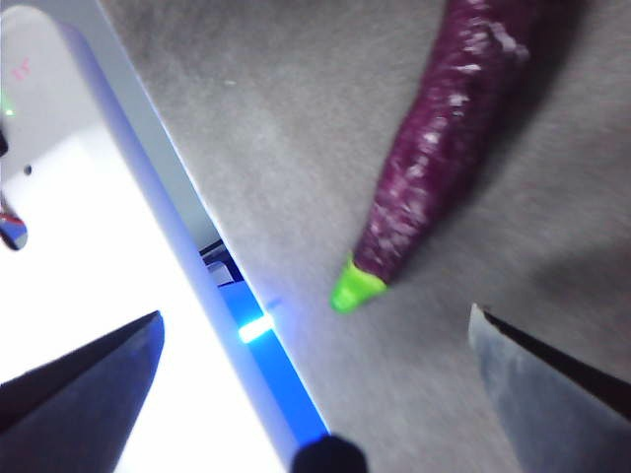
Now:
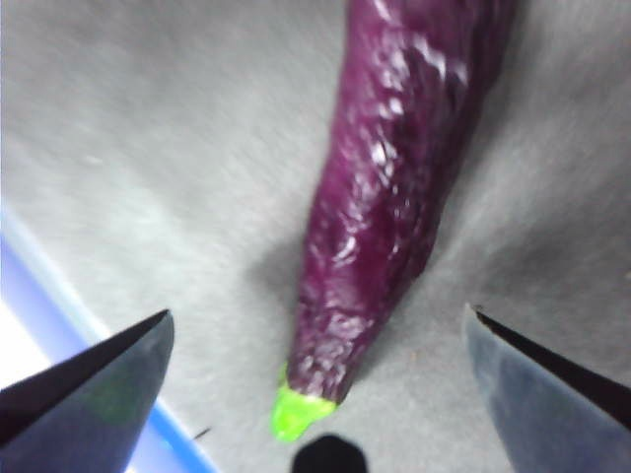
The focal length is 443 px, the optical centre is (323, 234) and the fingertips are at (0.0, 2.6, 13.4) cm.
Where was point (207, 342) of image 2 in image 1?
[290, 236]
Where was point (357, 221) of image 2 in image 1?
[430, 146]
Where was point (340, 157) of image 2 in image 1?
[426, 99]
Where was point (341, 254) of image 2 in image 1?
[415, 167]
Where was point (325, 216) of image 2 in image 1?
[407, 140]
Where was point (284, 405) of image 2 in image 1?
[345, 281]
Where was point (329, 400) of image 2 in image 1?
[381, 280]
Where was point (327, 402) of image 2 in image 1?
[380, 281]
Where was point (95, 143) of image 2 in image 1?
[233, 69]
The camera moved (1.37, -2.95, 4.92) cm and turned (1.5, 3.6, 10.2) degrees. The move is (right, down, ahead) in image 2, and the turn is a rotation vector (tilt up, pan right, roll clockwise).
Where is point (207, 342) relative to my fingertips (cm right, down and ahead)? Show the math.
In image 1: (290, 236)
Lens distortion: small
With the camera's turn undone = (290, 236) rotated by (-1.5, -3.6, -10.2) degrees = (264, 256)
Parallax in y = 256 - 342 = -86 px
Pixels from centre = 256 - 234 = 22 px
Depth = (focal length × move down - pixels from centre × move ahead) / parallax = (443 × (-2.95) - 22 × 4.92) / (-86) = (-1306.85 - 108.24) / (-86) = -1415.09 / (-86) = 16.5 cm
Right of the camera = (x - centre x) × depth / focal length = (207 - 323) × 16.5 / 443 = -4.3 cm
Down from the camera = (y - centre y) × depth / focal length = (342 - 234) × 16.5 / 443 = 4.0 cm
Offset = (right, down, depth) - fingertips = (-4.3, 4.0, 16.5) - (0.0, 2.6, 13.4) = (-4.3, 1.4, 3.1) cm
Between the fingers? no
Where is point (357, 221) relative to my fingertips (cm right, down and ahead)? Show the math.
In image 1: (430, 146)
Lens distortion: small
With the camera's turn undone = (430, 146) rotated by (-1.5, -3.6, -10.2) degrees = (385, 144)
Parallax in y = 144 - 221 = -77 px
Pixels from centre = 144 - 234 = -90 px
Depth = (focal length × move down - pixels from centre × move ahead) / parallax = (443 × (-2.95) - (-90) × 4.92) / (-77) = (-1306.85 - (-442.8)) / (-77) = -864.05 / (-77) = 11.2 cm
Right of the camera = (x - centre x) × depth / focal length = (357 - 323) × 11.2 / 443 = 0.9 cm
Down from the camera = (y - centre y) × depth / focal length = (221 - 234) × 11.2 / 443 = -0.3 cm
Offset = (right, down, depth) - fingertips = (0.9, -0.3, 11.2) - (0.0, 2.6, 13.4) = (0.9, -2.9, -2.2) cm
Between the fingers? no
